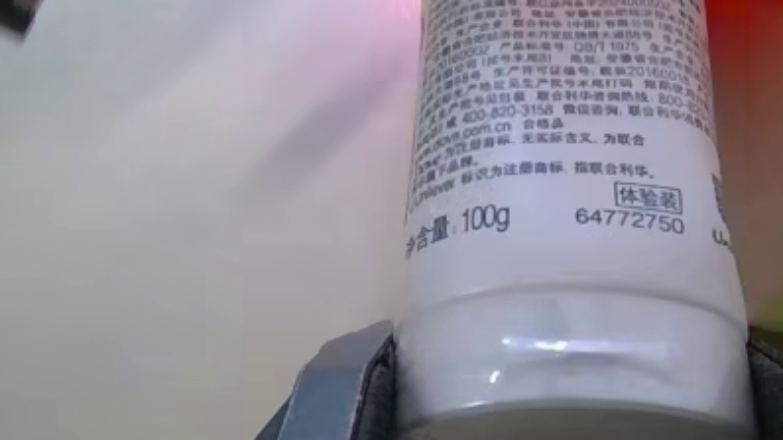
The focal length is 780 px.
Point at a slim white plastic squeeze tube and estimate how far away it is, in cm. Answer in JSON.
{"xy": [575, 325], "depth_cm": 7.9}
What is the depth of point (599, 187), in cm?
8.9
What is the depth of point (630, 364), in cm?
7.7
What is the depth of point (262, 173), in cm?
16.7
